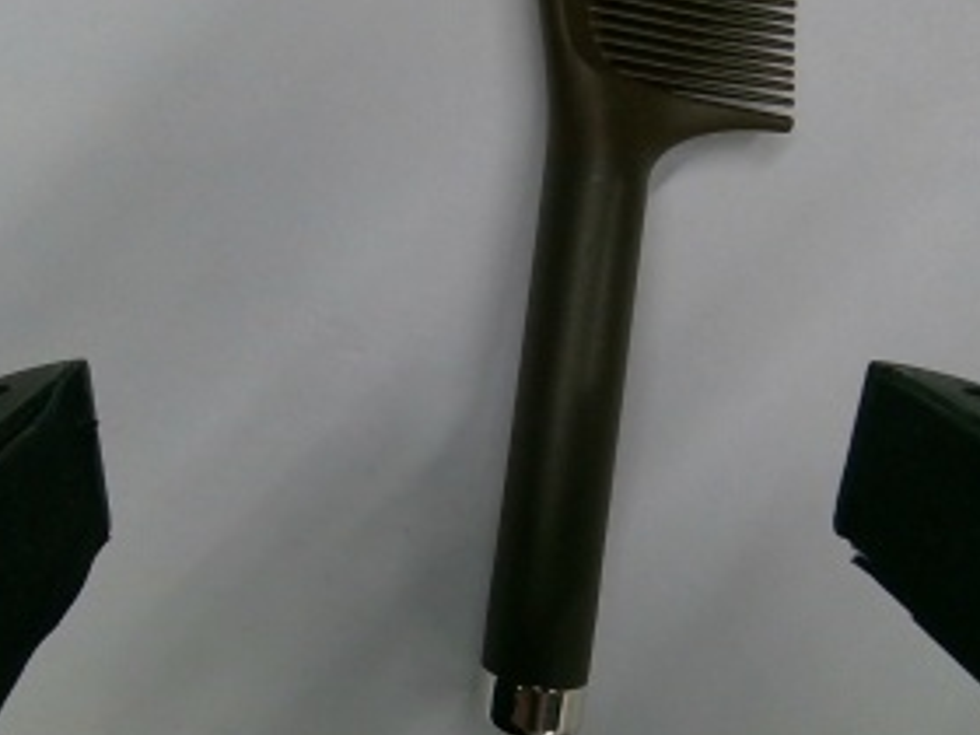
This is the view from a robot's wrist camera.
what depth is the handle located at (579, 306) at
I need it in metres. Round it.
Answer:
Approx. 0.13 metres.
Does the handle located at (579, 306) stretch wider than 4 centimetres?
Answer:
No.
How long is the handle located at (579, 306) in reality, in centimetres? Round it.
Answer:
Approx. 9 centimetres.
